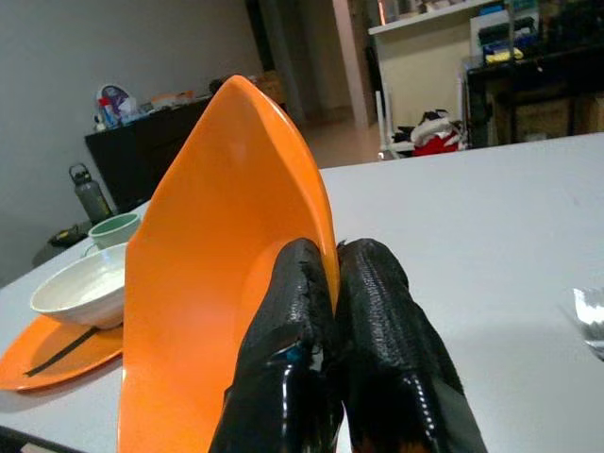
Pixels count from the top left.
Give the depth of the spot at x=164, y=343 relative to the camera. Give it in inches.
~8.0 inches
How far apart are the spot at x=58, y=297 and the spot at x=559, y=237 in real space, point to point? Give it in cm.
~60.4 centimeters
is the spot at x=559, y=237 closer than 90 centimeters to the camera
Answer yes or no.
yes
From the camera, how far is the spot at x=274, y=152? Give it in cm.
~12.8 centimeters
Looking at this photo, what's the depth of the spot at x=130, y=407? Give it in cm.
~19.2 centimeters
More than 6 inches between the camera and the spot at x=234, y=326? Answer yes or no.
yes
